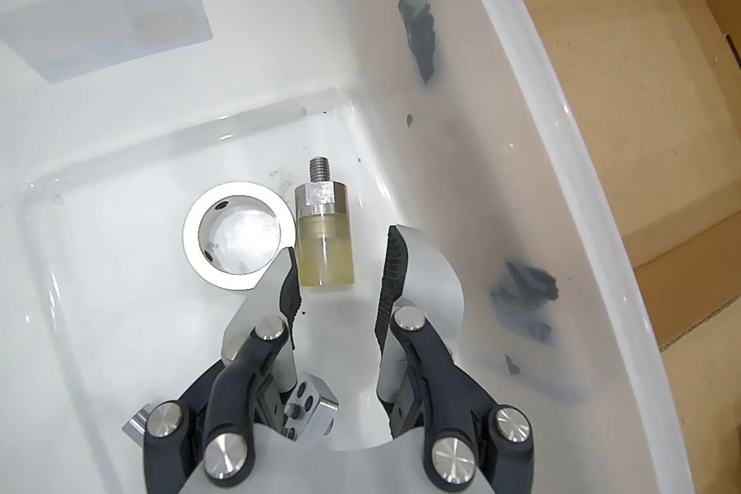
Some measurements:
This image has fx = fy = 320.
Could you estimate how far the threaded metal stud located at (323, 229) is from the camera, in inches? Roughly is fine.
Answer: 5
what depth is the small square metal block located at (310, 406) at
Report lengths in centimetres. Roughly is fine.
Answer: 13
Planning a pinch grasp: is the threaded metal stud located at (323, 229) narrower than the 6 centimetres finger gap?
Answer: yes
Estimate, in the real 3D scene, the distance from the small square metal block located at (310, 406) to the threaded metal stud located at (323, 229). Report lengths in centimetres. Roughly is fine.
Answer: 7
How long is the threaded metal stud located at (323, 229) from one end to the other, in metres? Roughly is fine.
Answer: 0.06
